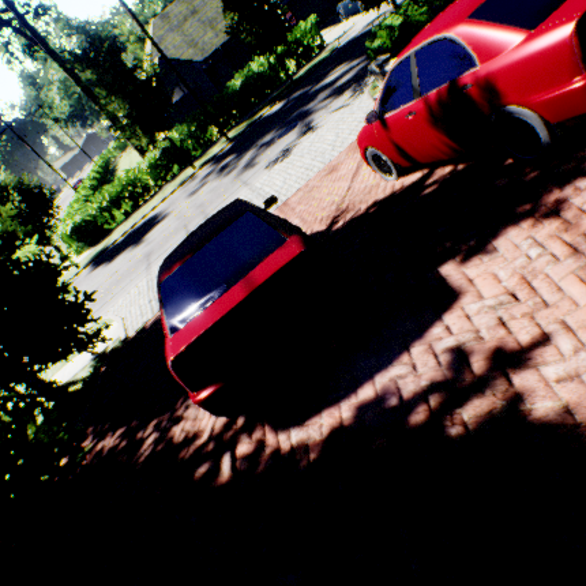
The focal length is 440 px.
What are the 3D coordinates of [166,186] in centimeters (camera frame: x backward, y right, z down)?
(-2508, -712, -602)

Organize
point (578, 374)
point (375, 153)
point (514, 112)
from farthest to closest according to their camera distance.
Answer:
point (375, 153)
point (514, 112)
point (578, 374)

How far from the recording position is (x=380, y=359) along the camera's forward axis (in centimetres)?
381

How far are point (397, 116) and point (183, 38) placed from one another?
3471 cm

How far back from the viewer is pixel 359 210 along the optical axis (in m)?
7.24

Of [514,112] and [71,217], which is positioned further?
[71,217]

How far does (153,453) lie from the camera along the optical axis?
17.9 ft

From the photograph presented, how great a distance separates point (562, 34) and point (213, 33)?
36.1m

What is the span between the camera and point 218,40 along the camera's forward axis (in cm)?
3340

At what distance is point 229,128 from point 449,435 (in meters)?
25.9

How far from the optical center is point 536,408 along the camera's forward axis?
2.54 m

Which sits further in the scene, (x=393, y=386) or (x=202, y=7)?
(x=202, y=7)

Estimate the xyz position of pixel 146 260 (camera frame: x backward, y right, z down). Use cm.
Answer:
(-1656, -547, -118)

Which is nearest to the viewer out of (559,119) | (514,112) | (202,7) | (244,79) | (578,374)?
(578,374)

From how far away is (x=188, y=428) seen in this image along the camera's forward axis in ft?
17.4

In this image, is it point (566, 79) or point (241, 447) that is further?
point (241, 447)

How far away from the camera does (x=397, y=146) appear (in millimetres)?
6233

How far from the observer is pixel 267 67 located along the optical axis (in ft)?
83.3

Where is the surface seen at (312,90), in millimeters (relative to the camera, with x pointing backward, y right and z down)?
(-20153, 914, -9249)

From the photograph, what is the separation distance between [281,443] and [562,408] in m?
2.30

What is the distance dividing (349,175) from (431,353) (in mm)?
6929

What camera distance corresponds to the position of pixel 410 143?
5.90m

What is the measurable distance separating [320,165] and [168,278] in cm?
877
